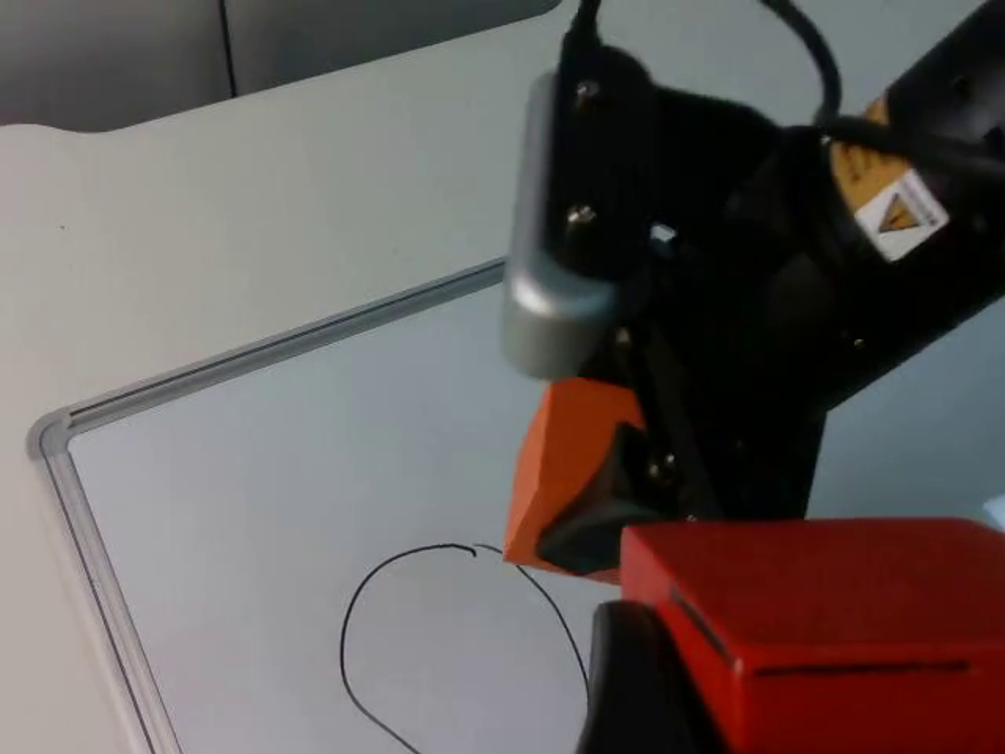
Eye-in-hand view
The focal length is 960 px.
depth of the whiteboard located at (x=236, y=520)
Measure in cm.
~46.7 cm
